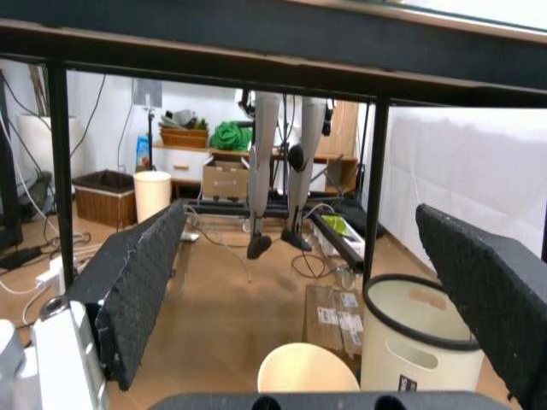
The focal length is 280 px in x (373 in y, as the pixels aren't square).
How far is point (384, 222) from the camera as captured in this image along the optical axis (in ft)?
6.913

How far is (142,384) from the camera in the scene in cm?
87.2

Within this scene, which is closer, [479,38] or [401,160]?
[479,38]

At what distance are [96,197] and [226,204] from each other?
2.895 ft

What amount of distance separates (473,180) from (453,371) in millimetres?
1178

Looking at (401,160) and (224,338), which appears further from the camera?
(401,160)

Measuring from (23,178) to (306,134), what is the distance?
195.0 centimetres

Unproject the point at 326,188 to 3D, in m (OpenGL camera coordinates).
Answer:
(0.533, 0.147, -2.614)

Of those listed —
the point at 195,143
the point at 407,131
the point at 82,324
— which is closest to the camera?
the point at 82,324

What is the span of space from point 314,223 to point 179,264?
3.156ft

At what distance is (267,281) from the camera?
147.6 centimetres

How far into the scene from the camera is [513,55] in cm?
30.3

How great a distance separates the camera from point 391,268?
5.471ft

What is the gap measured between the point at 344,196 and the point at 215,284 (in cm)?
157.0

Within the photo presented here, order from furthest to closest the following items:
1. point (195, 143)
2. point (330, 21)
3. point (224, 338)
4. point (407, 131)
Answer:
point (195, 143), point (407, 131), point (224, 338), point (330, 21)

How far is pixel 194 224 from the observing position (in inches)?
79.38

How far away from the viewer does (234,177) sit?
7.052 ft

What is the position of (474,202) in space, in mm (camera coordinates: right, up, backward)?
(985, 26, -1317)

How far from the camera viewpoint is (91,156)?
244.5 centimetres

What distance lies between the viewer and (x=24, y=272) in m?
1.315

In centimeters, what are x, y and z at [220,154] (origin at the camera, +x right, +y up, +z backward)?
(-42.0, 34.4, -231.4)

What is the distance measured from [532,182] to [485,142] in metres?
0.256

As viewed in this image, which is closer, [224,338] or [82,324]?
[82,324]
